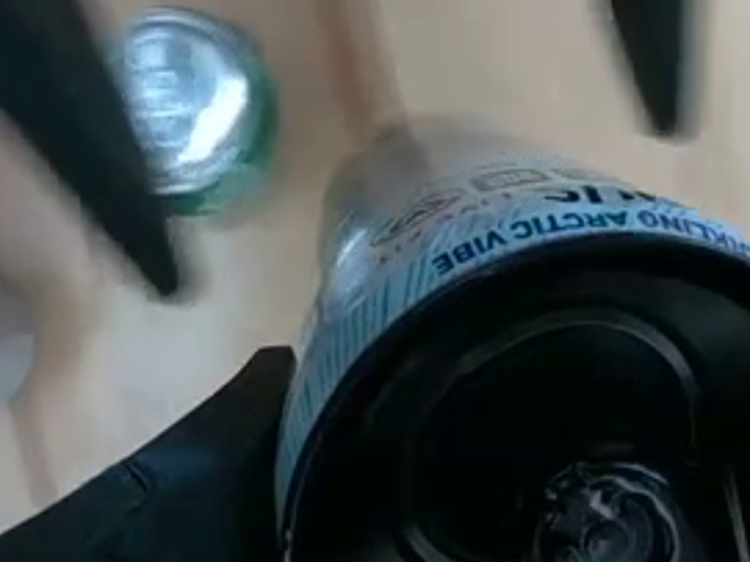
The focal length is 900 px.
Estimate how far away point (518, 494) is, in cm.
7.8
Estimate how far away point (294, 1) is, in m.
0.400
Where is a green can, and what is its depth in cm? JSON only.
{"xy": [197, 84], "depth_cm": 27.2}
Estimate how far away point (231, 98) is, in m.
0.274
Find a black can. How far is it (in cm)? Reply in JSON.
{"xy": [585, 477], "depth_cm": 7.7}
